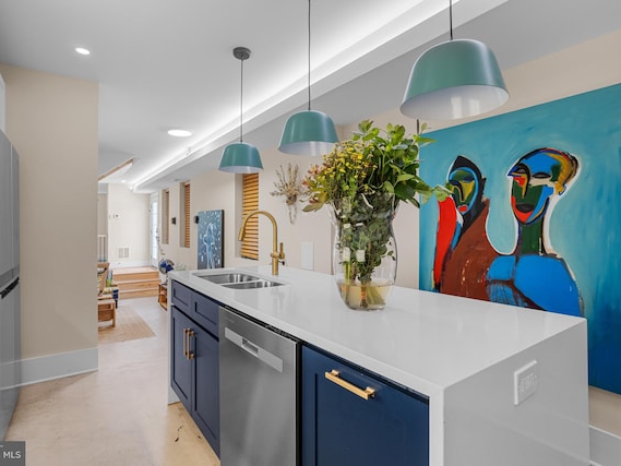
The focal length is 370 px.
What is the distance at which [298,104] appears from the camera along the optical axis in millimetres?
2981

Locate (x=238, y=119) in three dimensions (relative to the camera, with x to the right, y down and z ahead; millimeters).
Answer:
(-792, -1244, 4012)

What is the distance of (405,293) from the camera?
71.3 inches

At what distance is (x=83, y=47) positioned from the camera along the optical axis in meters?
2.53

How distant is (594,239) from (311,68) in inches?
85.1

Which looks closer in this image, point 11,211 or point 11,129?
point 11,211

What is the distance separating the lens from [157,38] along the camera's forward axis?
7.87 feet

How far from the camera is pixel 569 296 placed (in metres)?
1.88

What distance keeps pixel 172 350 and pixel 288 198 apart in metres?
1.98

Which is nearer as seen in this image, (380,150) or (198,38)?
(380,150)

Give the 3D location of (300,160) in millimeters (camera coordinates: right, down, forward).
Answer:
(-104, -743, 3795)

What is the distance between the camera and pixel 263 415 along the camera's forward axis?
4.68ft

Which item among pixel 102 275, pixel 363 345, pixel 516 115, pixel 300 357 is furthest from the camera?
pixel 102 275

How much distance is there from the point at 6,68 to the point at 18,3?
1.07m

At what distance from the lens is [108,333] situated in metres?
4.33

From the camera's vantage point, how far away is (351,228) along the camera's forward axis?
4.38 feet

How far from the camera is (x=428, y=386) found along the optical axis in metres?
0.80

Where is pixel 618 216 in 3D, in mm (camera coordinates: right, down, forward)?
(1400, -75, 1722)

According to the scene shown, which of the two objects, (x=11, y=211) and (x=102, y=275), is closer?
(x=11, y=211)

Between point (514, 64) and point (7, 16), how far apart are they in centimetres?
301

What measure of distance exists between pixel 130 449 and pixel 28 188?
7.28 ft

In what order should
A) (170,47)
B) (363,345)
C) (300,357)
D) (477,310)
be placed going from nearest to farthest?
(363,345) < (300,357) < (477,310) < (170,47)

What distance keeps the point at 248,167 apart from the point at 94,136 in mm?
1632
